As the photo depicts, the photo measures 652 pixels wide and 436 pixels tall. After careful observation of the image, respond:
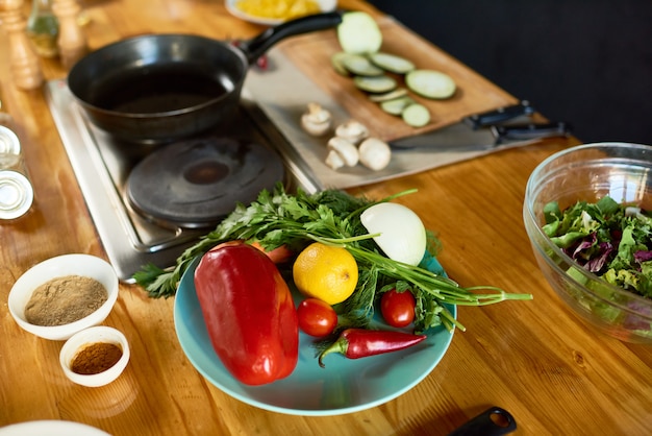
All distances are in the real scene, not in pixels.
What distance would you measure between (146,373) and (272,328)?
0.21m

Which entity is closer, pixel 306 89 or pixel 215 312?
pixel 215 312

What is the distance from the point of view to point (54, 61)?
151 centimetres

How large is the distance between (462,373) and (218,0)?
1.50 m

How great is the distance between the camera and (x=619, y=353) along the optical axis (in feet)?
2.66

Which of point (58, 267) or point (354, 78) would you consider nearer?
point (58, 267)

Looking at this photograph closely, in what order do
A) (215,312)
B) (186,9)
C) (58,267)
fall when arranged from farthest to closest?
(186,9)
(58,267)
(215,312)

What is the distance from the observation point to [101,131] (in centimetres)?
124

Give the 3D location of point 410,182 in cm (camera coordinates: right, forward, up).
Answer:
(17, 114, 7)

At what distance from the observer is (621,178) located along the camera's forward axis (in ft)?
3.25

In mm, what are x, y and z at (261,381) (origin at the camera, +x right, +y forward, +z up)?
(-74, 670, -189)

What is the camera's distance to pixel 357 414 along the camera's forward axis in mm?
719

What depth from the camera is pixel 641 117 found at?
2.12 metres

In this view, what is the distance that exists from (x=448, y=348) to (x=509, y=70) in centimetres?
200

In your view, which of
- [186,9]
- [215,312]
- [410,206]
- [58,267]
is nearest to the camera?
[215,312]

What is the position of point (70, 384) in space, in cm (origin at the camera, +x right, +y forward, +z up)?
(-33, 74, -21)

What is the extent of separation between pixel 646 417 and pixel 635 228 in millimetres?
273

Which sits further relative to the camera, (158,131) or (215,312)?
(158,131)

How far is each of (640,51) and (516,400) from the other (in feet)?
5.78

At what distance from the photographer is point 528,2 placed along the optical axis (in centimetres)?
234

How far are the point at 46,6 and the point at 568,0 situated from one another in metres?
1.82

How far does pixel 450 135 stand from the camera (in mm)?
1273

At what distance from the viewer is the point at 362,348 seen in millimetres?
732
